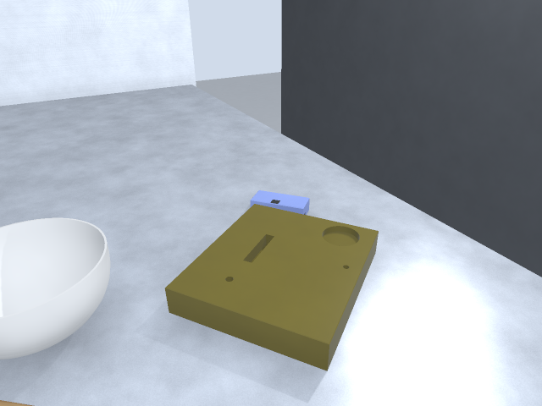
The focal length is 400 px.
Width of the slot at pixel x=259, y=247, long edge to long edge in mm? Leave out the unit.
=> 9
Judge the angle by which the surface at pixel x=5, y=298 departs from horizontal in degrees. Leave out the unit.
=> 43
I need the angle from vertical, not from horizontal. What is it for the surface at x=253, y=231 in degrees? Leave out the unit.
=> 90
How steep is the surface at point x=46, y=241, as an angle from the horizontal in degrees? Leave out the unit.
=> 78
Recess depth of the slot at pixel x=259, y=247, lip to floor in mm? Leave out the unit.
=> 12
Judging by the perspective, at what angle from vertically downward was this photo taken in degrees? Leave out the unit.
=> 62
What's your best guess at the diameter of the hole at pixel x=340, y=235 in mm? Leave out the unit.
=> 35
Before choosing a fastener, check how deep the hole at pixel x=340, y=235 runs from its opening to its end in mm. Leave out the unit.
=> 6
